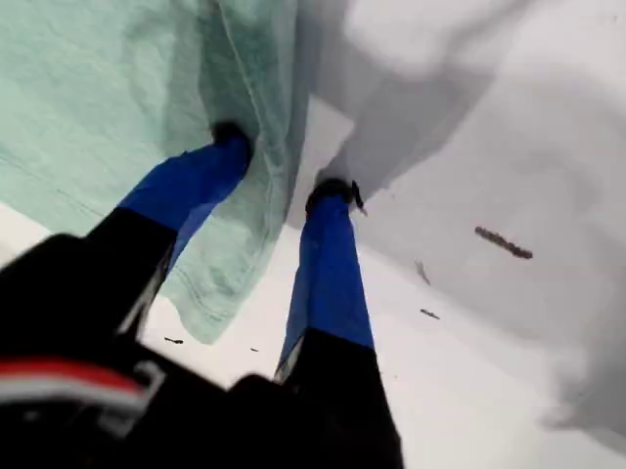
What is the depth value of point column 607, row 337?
14.1 centimeters
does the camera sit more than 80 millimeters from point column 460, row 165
Yes
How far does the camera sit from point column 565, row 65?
10.6 centimeters
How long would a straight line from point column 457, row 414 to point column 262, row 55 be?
15.0 centimeters
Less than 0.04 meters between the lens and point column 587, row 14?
No
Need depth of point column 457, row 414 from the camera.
18.8 centimeters
